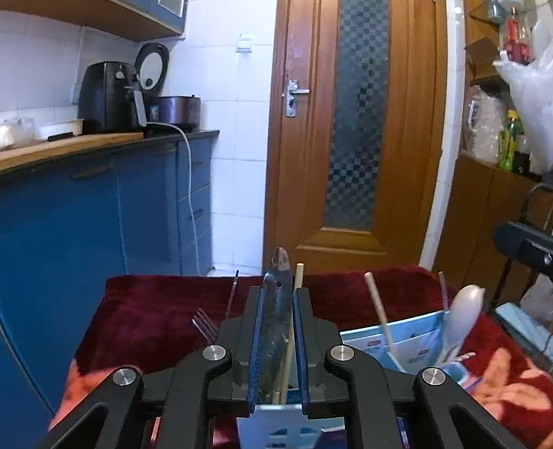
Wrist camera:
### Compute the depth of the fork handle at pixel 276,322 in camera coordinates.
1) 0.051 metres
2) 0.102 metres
2

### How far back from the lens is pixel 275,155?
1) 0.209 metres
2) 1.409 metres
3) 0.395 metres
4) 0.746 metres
2

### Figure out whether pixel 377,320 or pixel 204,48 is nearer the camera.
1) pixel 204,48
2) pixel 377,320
2

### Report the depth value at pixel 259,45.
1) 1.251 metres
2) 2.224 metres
1

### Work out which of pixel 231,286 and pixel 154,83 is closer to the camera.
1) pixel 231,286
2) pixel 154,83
1

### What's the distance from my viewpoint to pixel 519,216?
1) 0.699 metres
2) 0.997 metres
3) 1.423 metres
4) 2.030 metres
1

